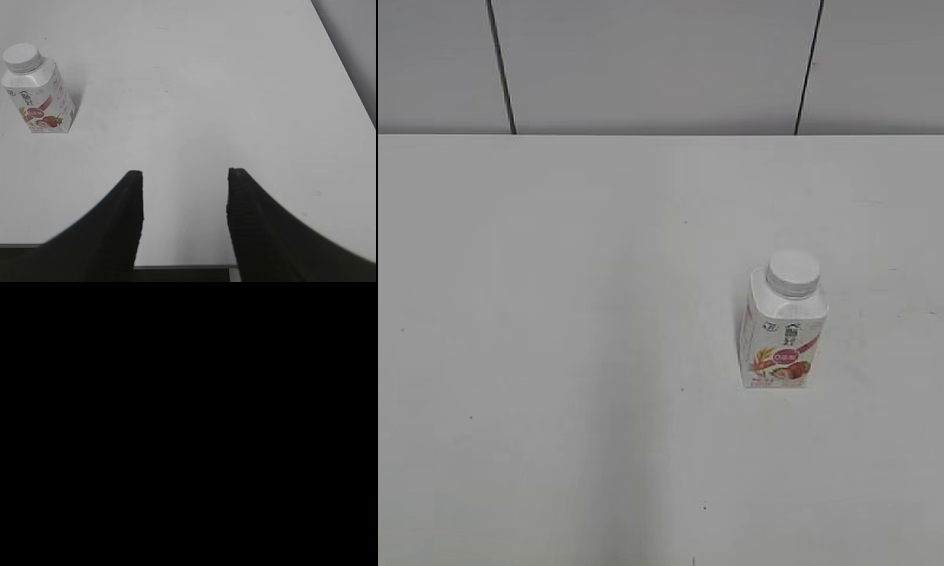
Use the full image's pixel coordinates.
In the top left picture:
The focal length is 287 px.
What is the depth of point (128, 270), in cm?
9.6
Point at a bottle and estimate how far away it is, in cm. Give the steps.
Pixel: (38, 94)
Edges: (14, 45), (58, 133)
Apparent span = sqrt((58 - 14)^2 + (133 - 45)^2) = 98 px
Real span ≈ 12.6 cm
Distance from the camera = focal length * real span / apparent span = 287 * 12.6 / 98 = 36.9 cm
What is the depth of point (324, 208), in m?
0.359
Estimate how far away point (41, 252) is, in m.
0.067
